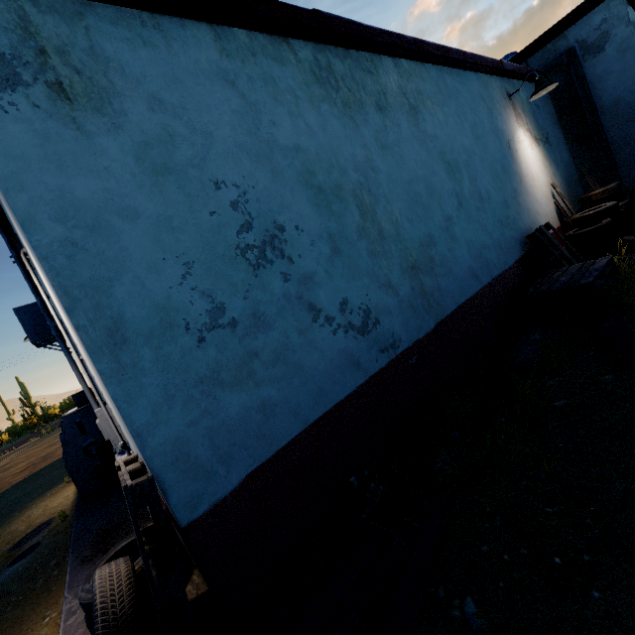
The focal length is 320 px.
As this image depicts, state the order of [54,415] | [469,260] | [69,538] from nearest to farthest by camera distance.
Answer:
[469,260], [69,538], [54,415]

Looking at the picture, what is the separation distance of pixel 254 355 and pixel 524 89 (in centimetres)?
859

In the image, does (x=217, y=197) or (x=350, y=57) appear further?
(x=350, y=57)

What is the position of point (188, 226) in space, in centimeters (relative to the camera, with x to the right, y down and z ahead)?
(-87, -61, 212)

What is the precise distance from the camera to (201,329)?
205cm

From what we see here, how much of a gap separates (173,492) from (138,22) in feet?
10.1

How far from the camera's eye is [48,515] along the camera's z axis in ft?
20.1

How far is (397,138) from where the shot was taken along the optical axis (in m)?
3.74

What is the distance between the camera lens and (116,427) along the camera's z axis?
292 centimetres

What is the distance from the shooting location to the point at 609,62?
713cm

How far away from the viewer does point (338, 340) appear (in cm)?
269

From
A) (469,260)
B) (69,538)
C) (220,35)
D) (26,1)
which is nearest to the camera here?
(26,1)

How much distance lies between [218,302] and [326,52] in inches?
117

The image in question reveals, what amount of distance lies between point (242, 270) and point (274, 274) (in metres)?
0.26

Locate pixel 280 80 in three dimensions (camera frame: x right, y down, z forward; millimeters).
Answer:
(-333, -2117, 2840)

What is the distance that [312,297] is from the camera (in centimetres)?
261

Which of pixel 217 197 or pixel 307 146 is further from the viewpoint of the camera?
pixel 307 146

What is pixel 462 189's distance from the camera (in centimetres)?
445

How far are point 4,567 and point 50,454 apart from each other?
41.6 feet

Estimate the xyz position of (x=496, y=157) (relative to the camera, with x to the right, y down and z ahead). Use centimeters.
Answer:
(302, -270, 535)

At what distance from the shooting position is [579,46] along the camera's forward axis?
24.1ft

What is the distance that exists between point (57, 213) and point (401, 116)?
148 inches
